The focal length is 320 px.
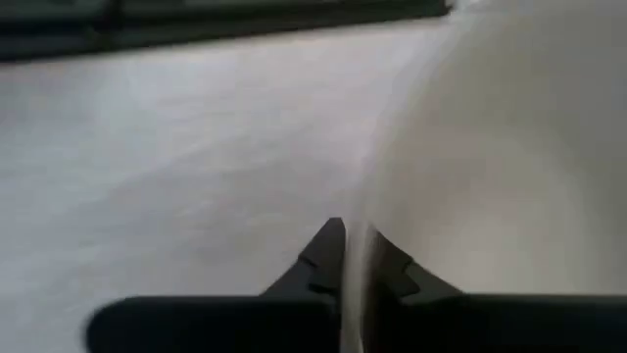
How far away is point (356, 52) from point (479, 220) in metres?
0.123

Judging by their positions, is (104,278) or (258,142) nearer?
(104,278)

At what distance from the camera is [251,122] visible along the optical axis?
0.153 m

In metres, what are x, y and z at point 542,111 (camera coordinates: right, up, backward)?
(0.101, 0.029, -0.139)

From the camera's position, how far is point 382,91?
0.203m

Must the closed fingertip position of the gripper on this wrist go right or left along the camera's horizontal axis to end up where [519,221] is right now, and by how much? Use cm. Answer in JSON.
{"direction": "right", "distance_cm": 8.2}

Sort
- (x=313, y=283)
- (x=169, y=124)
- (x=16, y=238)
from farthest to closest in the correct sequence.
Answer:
(x=169, y=124) → (x=16, y=238) → (x=313, y=283)

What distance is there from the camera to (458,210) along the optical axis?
136mm

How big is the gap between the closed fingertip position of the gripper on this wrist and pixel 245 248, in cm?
5.3

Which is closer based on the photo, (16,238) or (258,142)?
(16,238)

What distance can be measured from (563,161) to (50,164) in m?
0.210

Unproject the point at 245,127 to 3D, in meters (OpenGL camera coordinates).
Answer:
(-0.032, 0.024, -0.151)

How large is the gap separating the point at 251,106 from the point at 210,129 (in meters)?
0.024

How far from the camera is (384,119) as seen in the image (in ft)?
0.653

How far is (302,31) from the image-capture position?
17.9 centimetres

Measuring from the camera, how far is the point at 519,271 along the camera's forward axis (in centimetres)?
14.0

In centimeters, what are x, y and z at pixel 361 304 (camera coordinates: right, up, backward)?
(1.2, -3.3, -8.2)

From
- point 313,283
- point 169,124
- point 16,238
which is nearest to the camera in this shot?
point 313,283

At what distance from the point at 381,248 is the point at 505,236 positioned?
0.292 feet

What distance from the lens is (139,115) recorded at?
12.8cm

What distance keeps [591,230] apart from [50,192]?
22.4cm

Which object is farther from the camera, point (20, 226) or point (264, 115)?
point (264, 115)

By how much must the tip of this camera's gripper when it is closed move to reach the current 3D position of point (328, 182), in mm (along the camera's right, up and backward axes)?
(-3, 16, -61)

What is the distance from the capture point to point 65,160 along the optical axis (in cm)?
11.2

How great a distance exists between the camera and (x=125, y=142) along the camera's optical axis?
12.3 cm

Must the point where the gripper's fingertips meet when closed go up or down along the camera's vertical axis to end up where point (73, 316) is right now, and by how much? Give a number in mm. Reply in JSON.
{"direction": "down", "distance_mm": 28}

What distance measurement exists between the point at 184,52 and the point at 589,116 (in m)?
0.182
